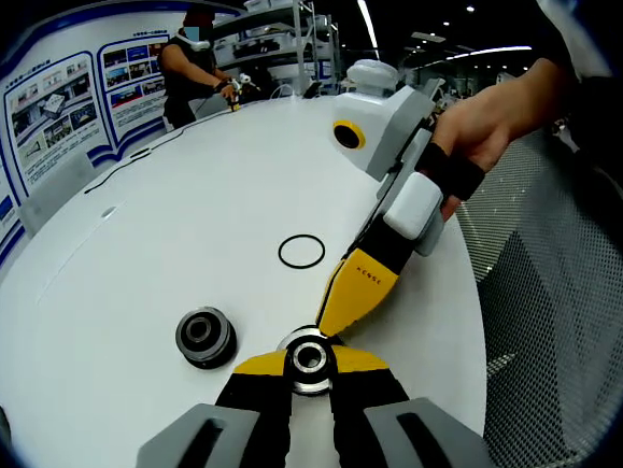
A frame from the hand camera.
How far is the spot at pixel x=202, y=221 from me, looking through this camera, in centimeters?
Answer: Roughly 26.3 cm
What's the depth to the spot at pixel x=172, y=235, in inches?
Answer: Roughly 9.7 in
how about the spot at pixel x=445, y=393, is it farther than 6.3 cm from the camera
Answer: Yes
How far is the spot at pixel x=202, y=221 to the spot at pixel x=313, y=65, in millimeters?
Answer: Roughly 3134 mm
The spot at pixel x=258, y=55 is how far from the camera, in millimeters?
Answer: Roughly 1765 mm
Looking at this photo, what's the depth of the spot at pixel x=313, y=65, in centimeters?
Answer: Roughly 243.7 cm
